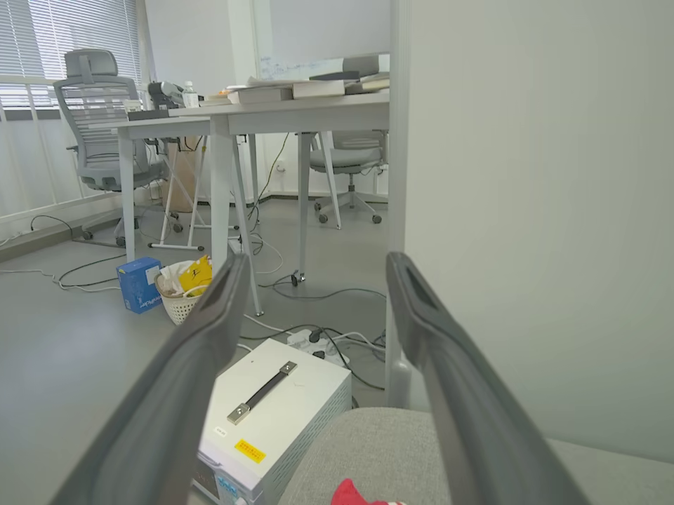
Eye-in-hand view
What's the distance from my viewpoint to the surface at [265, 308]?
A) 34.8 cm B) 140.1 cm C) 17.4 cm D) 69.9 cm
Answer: B) 140.1 cm
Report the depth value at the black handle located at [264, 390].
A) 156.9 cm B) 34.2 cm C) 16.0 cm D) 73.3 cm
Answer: D) 73.3 cm
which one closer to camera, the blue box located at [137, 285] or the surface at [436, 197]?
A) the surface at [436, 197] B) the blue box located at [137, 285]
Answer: A) the surface at [436, 197]
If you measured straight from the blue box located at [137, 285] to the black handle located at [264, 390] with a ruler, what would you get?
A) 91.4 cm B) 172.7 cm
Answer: A) 91.4 cm
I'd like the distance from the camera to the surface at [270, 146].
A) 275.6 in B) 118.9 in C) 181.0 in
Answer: B) 118.9 in
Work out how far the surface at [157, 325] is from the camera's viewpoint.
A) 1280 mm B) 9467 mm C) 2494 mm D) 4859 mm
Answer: A) 1280 mm
